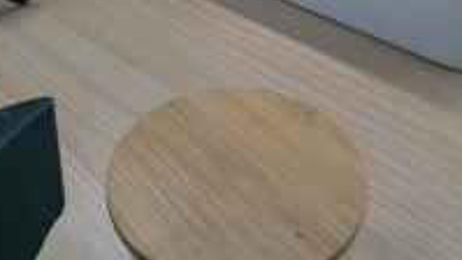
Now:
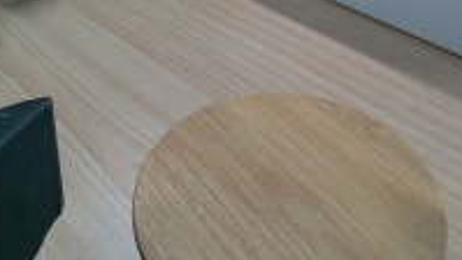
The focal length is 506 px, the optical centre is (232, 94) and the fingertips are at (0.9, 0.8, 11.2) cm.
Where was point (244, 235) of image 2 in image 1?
[199, 204]
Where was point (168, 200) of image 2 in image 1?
[136, 178]
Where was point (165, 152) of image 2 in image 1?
[134, 139]
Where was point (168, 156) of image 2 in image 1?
[136, 143]
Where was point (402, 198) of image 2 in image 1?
[332, 170]
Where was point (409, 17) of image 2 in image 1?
[368, 19]
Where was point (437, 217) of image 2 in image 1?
[361, 184]
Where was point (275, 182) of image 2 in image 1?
[227, 161]
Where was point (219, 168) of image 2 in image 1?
[179, 151]
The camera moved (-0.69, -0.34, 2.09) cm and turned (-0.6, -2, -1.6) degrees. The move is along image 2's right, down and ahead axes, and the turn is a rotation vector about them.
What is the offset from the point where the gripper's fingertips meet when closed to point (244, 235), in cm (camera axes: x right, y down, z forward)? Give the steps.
Same point in image 1: (199, 204)
Lens distortion: small
With the camera's turn undone = (199, 204) rotated by (0.6, 2, 1.6) degrees = (214, 198)
Parallax in y = 198 - 235 = -37 px
Pixels from centre = 198 - 94 = 104 px
Depth = (focal length × move down - pixels from centre × move ahead) / parallax = (506 × (-0.34) - 104 × 2.09) / (-37) = (-172.04 - 217.36) / (-37) = -389.4 / (-37) = 10.5 cm
Right of the camera = (x - centre x) × depth / focal length = (244 - 232) × 10.5 / 506 = 0.2 cm
Down from the camera = (y - centre y) × depth / focal length = (235 - 94) × 10.5 / 506 = 2.9 cm
Offset = (right, down, depth) - fingertips = (0.2, 2.9, 10.5) - (0.9, 0.8, 11.2) = (-0.7, 2.1, -0.7) cm
Between the fingers? no
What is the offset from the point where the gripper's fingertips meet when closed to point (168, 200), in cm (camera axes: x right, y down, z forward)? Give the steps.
Same point in image 1: (136, 178)
Lens distortion: small
With the camera's turn undone = (136, 178) rotated by (0.6, 2, 1.6) degrees = (152, 170)
Parallax in y = 170 - 200 = -30 px
Pixels from centre = 170 - 94 = 76 px
Depth = (focal length × move down - pixels from centre × move ahead) / parallax = (506 × (-0.34) - 76 × 2.09) / (-30) = (-172.04 - 158.84) / (-30) = -330.88 / (-30) = 11.0 cm
Right of the camera = (x - centre x) × depth / focal length = (168 - 232) × 11.0 / 506 = -1.4 cm
Down from the camera = (y - centre y) × depth / focal length = (200 - 94) × 11.0 / 506 = 2.3 cm
Offset = (right, down, depth) - fingertips = (-1.4, 2.3, 11.0) - (0.9, 0.8, 11.2) = (-2.3, 1.5, -0.2) cm
Between the fingers? maybe
